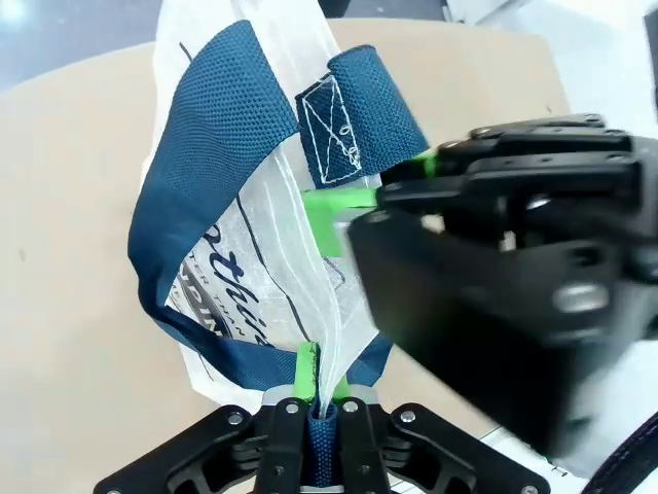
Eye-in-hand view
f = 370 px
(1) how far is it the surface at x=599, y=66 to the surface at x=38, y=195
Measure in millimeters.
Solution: 1117 mm
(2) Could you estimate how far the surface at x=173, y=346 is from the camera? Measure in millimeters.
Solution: 344 mm
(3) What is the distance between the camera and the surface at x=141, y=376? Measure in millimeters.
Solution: 334 mm
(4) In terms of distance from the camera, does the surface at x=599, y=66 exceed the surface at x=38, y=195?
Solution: yep
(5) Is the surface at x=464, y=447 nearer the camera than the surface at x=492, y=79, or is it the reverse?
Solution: the surface at x=464, y=447
